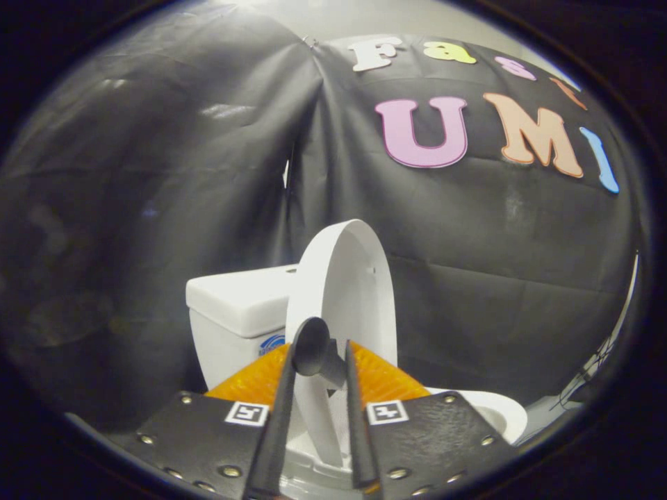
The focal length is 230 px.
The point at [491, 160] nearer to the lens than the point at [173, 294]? Nope
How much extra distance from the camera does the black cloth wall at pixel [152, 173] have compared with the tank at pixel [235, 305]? 8.8 in
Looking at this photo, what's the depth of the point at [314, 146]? 27.7 in
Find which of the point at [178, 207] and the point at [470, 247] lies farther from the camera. The point at [470, 247]
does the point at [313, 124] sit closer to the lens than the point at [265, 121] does Nope
